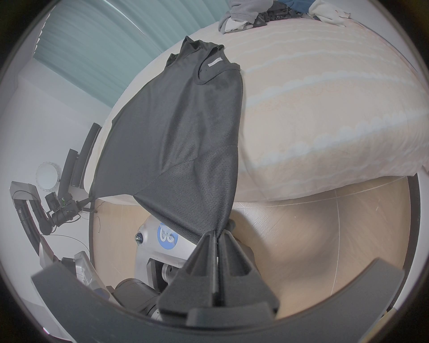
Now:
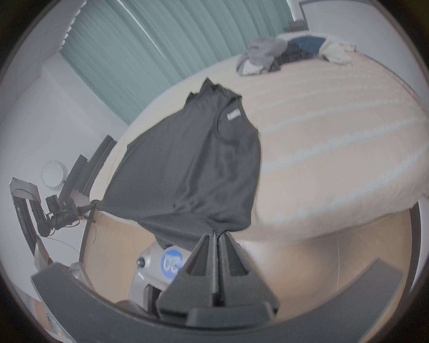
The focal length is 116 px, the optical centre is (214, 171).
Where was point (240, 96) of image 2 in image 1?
[222, 46]
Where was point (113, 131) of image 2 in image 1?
[98, 117]
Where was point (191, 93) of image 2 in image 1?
[171, 54]
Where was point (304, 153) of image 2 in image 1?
[294, 83]
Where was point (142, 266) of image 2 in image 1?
[141, 241]
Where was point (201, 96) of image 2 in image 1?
[182, 55]
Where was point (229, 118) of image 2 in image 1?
[210, 65]
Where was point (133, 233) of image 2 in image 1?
[133, 213]
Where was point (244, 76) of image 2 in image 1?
[227, 33]
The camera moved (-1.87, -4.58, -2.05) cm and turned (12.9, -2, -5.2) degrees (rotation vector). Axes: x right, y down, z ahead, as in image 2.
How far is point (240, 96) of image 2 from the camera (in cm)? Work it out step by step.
In image 1: (222, 46)
Lens distortion: too large to triangulate
Estimated depth ≈ 28.6 cm
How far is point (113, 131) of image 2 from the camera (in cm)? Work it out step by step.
In image 1: (98, 117)
Lens distortion: too large to triangulate
Estimated depth ≈ 180.2 cm
